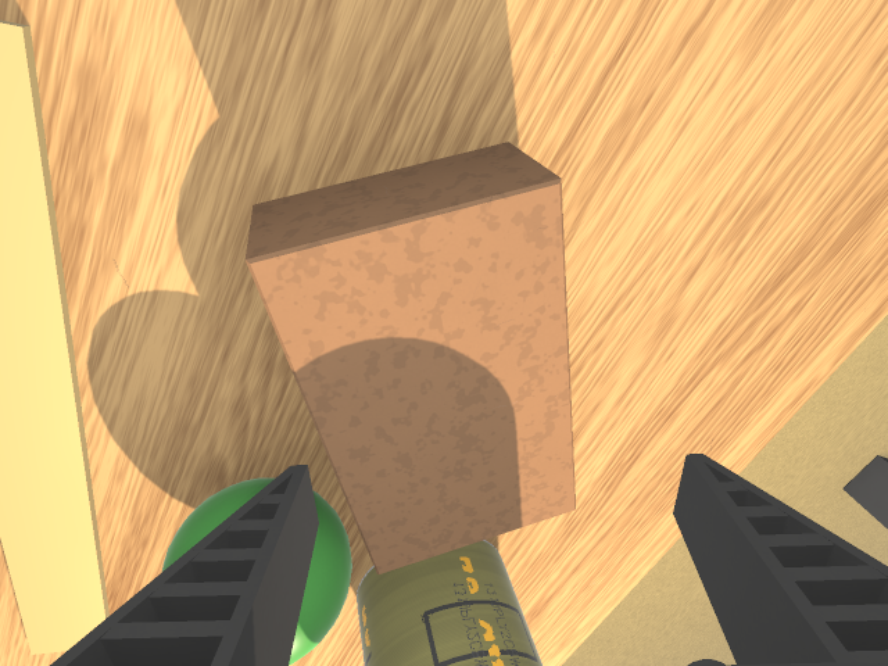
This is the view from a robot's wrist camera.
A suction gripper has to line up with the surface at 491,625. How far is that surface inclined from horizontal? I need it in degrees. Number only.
90
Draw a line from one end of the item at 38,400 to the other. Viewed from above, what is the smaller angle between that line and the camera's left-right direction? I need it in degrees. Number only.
77
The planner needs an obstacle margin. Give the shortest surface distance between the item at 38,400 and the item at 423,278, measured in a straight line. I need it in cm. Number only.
4.4
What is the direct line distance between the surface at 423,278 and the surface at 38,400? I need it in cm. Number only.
11.5
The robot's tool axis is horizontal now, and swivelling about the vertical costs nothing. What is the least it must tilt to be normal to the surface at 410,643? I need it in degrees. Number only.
0
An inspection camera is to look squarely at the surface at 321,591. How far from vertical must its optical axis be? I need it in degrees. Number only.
50
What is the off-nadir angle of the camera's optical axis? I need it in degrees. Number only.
35
